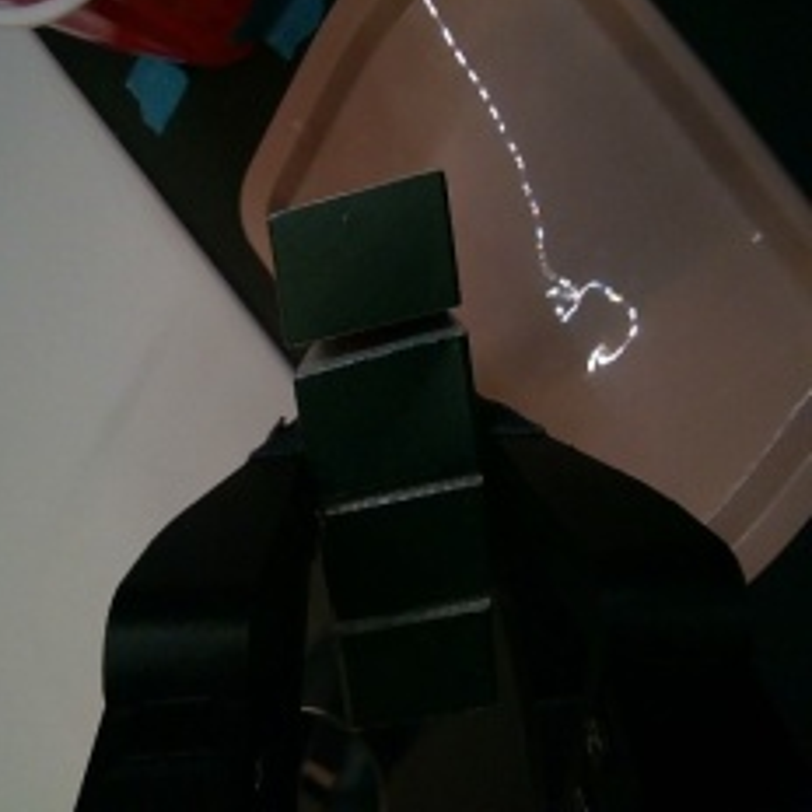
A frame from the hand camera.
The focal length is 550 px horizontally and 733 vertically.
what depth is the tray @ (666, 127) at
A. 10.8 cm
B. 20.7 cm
B
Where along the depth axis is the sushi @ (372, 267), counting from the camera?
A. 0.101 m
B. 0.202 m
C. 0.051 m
A
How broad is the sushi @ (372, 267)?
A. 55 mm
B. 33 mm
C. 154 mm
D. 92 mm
B
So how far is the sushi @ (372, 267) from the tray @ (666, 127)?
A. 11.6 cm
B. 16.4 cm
B
